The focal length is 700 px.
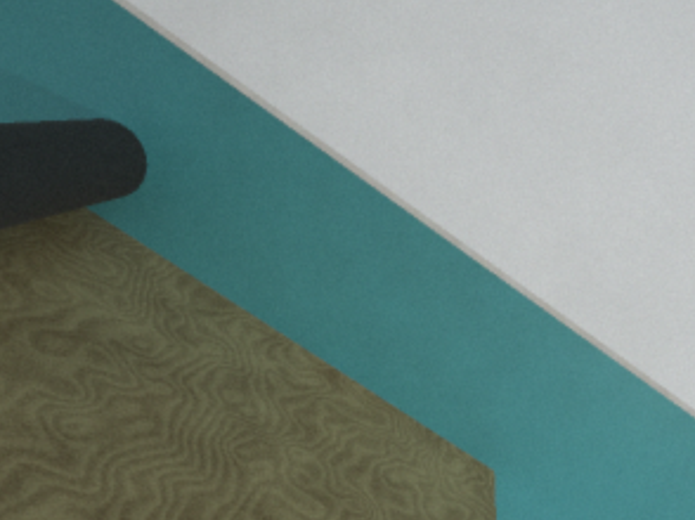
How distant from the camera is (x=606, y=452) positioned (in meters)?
0.866

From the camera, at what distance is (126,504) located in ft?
1.752

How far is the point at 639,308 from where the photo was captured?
0.154 meters

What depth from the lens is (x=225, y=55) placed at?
16.0 centimetres
